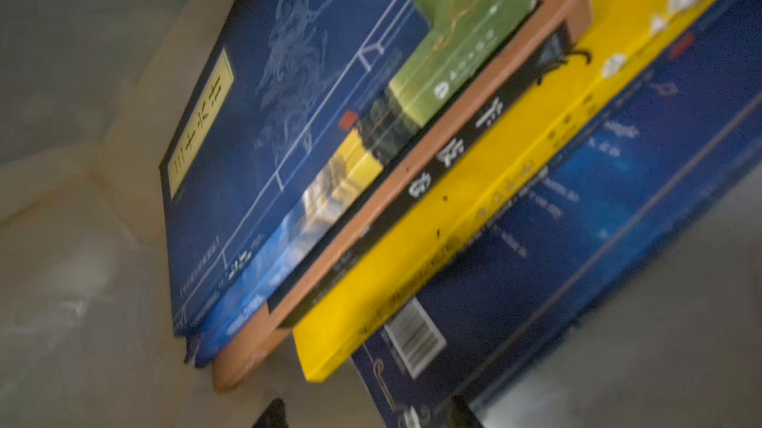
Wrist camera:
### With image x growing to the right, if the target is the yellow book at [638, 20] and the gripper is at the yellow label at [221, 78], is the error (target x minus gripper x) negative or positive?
Positive

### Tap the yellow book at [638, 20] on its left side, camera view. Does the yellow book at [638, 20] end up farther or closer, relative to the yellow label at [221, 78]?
Farther

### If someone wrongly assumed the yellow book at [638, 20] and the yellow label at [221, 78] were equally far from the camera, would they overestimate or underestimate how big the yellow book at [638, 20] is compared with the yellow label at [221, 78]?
Overestimate

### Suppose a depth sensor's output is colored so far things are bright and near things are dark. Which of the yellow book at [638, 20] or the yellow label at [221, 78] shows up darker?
The yellow book

